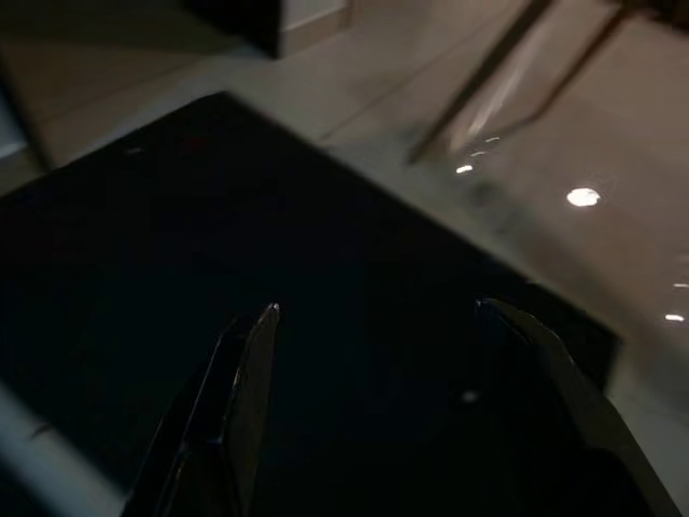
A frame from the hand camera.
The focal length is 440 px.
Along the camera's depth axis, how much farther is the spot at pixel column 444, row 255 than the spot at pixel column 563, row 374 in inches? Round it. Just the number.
35
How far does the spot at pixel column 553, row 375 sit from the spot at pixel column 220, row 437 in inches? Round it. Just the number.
2
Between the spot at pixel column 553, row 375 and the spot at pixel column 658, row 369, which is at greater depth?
spot at pixel column 658, row 369
